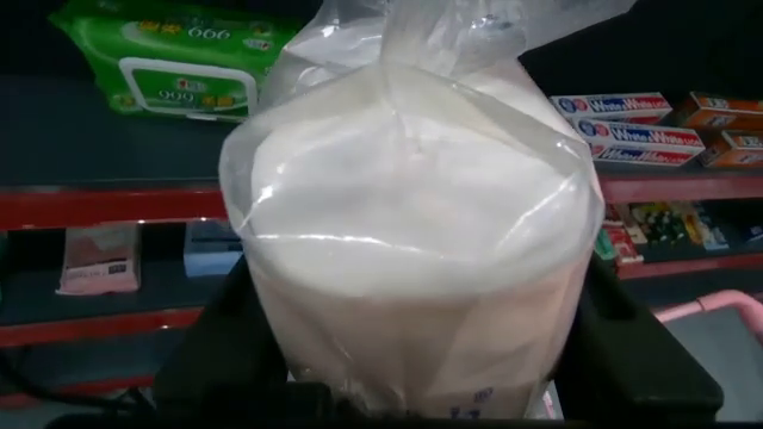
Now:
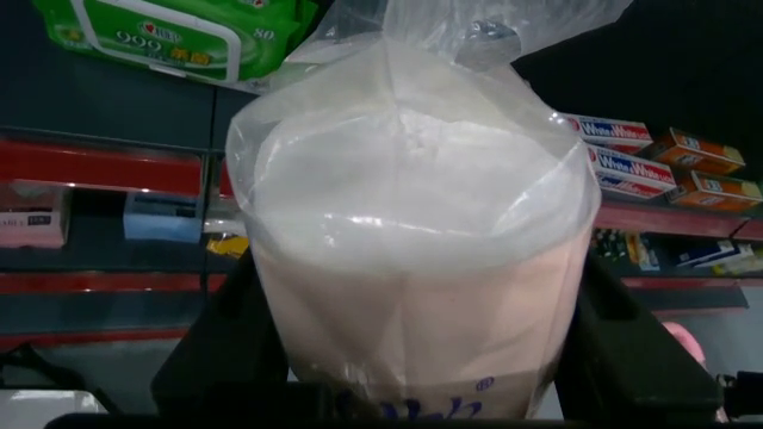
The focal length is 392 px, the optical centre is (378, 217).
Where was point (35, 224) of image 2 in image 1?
[114, 273]
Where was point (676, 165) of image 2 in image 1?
[705, 127]
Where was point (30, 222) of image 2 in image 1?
[110, 271]
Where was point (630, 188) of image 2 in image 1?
[654, 158]
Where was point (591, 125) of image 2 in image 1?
[600, 103]
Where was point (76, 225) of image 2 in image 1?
[147, 270]
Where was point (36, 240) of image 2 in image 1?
[116, 286]
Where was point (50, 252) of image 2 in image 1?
[128, 295]
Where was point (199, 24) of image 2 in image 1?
[220, 72]
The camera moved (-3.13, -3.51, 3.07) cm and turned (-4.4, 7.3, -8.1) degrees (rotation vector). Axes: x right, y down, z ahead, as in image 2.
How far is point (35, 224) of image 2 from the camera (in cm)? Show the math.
In image 1: (114, 273)
Lens distortion: small
With the camera's turn undone = (114, 273) rotated by (4.4, -7.3, 8.1) degrees = (32, 202)
Disparity in y = 202 − 224 = -22 px
Pixels from centre = 202 − 217 = -15 px
Depth = (focal length × move down − pixels from centre × move ahead) / disparity = (392 × (-3.51) − (-15) × 3.07) / (-22) = (-1375.92 − (-46.05)) / (-22) = -1329.87 / (-22) = 60.4 cm
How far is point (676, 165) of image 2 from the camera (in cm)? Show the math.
In image 1: (705, 127)
Lens distortion: small
With the camera's turn undone = (705, 127) rotated by (4.4, -7.3, 8.1) degrees = (643, 145)
Disparity in x = 643 − 676 = -33 px
Pixels from centre = 643 − 378 = 265 px
Depth = (focal length × move right − pixels from centre × move ahead) / disparity = (392 × (-3.13) − 265 × 3.07) / (-33) = (-1226.96 − 813.55) / (-33) = -2040.51 / (-33) = 61.8 cm
